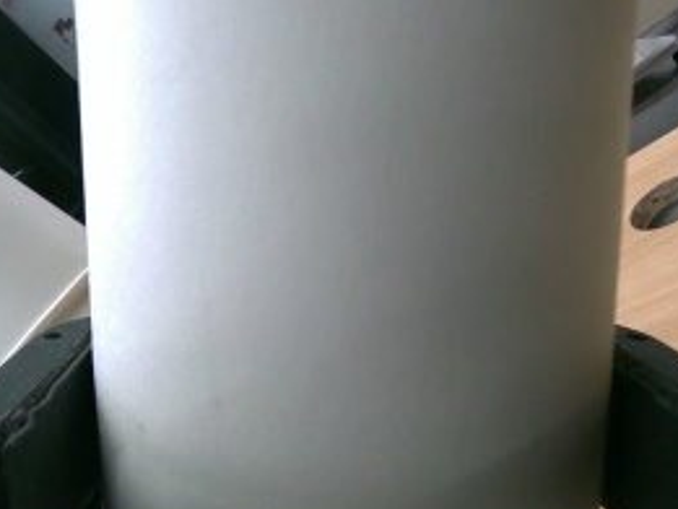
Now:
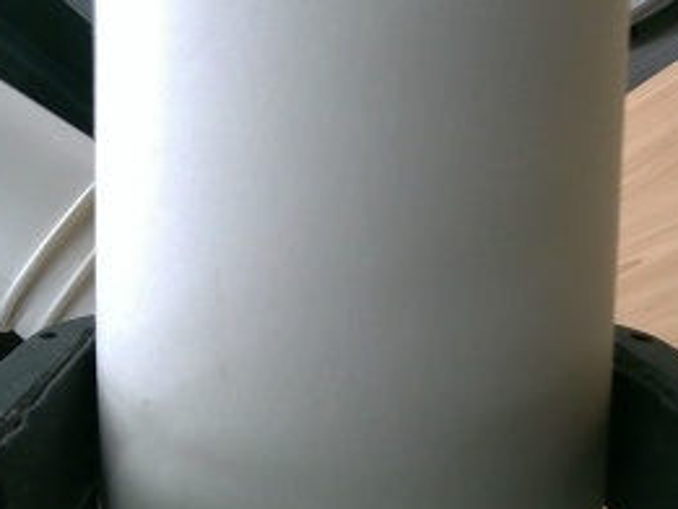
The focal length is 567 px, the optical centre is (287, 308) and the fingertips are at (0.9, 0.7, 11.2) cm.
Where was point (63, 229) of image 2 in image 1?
[55, 312]
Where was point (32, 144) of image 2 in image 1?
[30, 231]
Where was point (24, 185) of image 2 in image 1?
[18, 270]
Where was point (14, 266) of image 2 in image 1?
[4, 346]
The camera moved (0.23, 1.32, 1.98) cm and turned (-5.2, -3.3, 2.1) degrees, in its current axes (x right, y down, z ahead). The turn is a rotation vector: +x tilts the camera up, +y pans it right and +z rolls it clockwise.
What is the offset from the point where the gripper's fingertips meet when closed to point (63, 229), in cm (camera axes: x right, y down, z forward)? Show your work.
Same point in image 1: (55, 312)
Lens distortion: small
With the camera's turn undone = (55, 312) rotated by (5.2, 3.3, -2.1) degrees = (91, 269)
Shift in y = 269 - 229 = 40 px
Pixels from centre = 269 - 308 = -39 px
Depth = (focal length · move down - pixels from centre · move ahead) / shift = (567 · 1.32 - (-39) · 1.98) / 40 = (748.44 - (-77.22)) / 40 = 825.66 / 40 = 20.6 cm
Right of the camera = (x - centre x) · depth / focal length = (63 - 287) · 20.6 / 567 = -8.1 cm
Down from the camera = (y - centre y) · depth / focal length = (229 - 308) · 20.6 / 567 = -2.9 cm
From the fingertips = (right, down, depth) - fingertips = (-8.1, -2.9, 20.6) - (0.9, 0.7, 11.2) = (-9.0, -3.6, 9.4) cm
Between the fingers? no
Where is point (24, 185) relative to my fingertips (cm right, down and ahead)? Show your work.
Same point in image 1: (18, 270)
Lens distortion: small
With the camera's turn undone = (18, 270) rotated by (5.2, 3.3, -2.1) degrees = (53, 229)
Shift in y = 229 - 185 = 44 px
Pixels from centre = 229 - 308 = -79 px
Depth = (focal length · move down - pixels from centre · move ahead) / shift = (567 · 1.32 - (-79) · 1.98) / 44 = (748.44 - (-156.42)) / 44 = 904.86 / 44 = 20.6 cm
Right of the camera = (x - centre x) · depth / focal length = (24 - 287) · 20.6 / 567 = -9.6 cm
Down from the camera = (y - centre y) · depth / focal length = (185 - 308) · 20.6 / 567 = -4.5 cm
From the fingertips = (right, down, depth) - fingertips = (-9.6, -4.5, 20.6) - (0.9, 0.7, 11.2) = (-10.5, -5.2, 9.4) cm
Between the fingers? no
